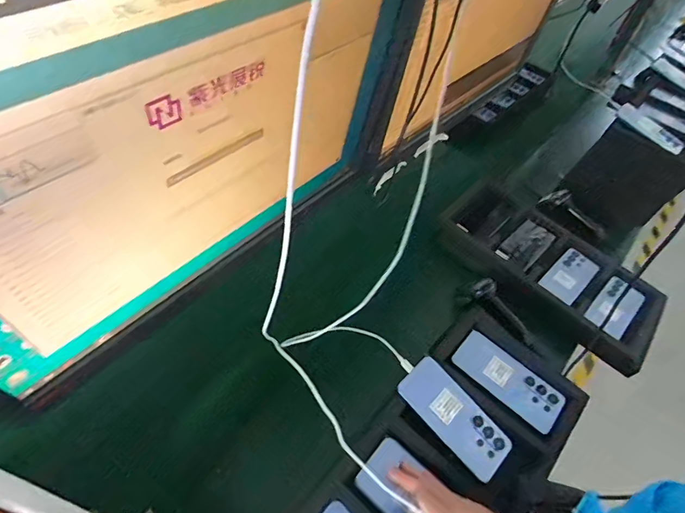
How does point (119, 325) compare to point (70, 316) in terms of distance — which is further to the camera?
point (119, 325)

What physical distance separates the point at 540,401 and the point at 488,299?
25.7 cm

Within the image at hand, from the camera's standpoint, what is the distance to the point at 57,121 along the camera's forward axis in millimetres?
176

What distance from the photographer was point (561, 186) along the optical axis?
109.3 centimetres

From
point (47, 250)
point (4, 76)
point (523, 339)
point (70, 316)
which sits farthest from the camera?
point (523, 339)

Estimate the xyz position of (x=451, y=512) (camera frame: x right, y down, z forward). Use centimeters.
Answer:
(12.3, 28.9, 47.9)

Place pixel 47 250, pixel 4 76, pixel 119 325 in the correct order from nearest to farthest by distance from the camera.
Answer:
pixel 4 76, pixel 47 250, pixel 119 325

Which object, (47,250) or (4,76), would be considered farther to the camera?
(47,250)

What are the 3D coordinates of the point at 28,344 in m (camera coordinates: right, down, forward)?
(-0.186, 0.052, 0.251)

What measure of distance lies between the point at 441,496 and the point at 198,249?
1.317 feet

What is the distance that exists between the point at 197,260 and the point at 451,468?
17.37 inches

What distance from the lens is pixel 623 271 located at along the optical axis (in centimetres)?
90.6

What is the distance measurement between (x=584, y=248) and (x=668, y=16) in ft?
3.868

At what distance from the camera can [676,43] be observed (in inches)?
53.98

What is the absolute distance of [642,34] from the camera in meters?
1.657

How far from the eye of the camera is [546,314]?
0.832 m

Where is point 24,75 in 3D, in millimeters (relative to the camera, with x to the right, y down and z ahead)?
(-117, -67, 157)

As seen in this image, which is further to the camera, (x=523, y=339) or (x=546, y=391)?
(x=523, y=339)

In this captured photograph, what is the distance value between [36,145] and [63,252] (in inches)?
2.79

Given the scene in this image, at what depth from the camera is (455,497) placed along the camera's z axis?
502 mm

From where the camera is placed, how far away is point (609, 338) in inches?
31.43

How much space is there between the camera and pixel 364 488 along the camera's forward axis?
0.544 meters

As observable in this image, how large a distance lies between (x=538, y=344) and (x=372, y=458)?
43.9cm
